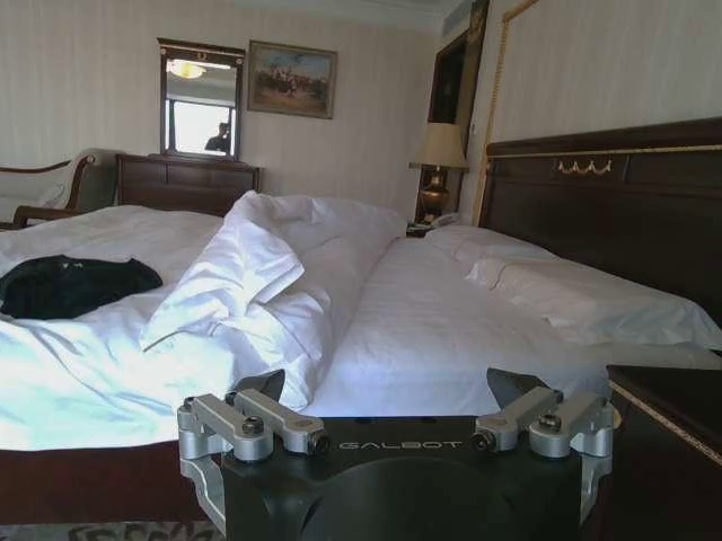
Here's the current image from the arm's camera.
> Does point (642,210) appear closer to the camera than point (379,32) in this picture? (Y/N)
Y
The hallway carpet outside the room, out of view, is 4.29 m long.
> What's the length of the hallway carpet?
The hallway carpet is 4.29 m long.
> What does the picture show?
A gripper in front of an unmade bed with white bedding and a dark garment on it, in a room with a lamp, dark wood furniture, a mirror and wall art.
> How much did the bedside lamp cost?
The photo can't tell us what the lamp cost.
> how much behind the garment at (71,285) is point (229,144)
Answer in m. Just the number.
3.18
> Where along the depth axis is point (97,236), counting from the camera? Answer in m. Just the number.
1.55
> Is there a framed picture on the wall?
Yes, a framed picture hangs on the wall next to the mirror.
